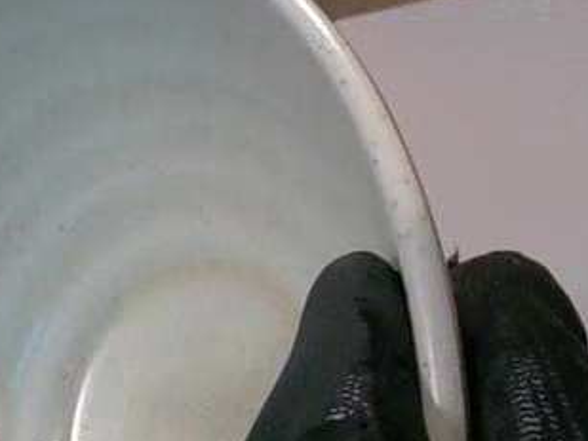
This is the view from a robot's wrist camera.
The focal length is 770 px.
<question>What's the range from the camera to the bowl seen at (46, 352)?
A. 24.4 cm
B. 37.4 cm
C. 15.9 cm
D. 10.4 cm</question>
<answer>C</answer>
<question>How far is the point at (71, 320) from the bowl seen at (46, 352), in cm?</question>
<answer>0.9 cm.</answer>
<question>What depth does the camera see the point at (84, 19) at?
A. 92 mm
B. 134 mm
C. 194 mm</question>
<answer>B</answer>
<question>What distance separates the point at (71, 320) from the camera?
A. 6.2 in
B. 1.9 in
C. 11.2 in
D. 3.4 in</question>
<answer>A</answer>
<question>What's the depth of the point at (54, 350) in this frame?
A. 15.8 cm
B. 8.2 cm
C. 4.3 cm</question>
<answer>A</answer>
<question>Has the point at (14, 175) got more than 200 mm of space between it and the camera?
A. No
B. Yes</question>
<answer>A</answer>
